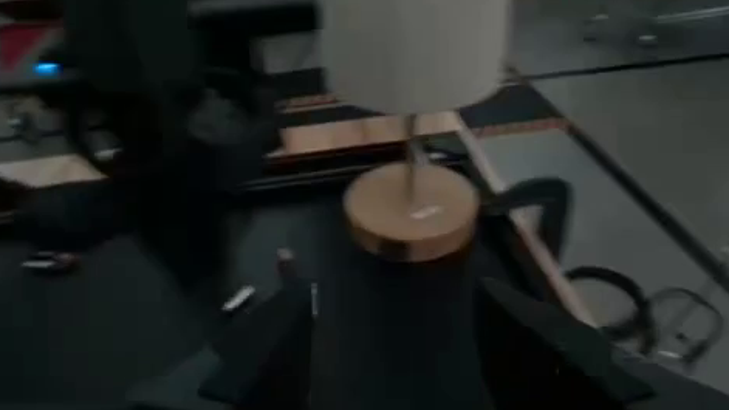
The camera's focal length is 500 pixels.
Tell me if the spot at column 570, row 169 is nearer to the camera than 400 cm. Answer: Yes
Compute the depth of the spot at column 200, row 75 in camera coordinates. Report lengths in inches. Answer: Approximately 11.3 in
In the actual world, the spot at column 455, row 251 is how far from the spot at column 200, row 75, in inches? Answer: Approximately 12.9 in
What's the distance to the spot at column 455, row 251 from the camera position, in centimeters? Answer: Approximately 52.5 cm
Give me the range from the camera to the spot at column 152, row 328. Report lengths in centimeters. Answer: Approximately 45.8 cm
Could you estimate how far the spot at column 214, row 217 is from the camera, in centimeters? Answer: Approximately 35.5 cm
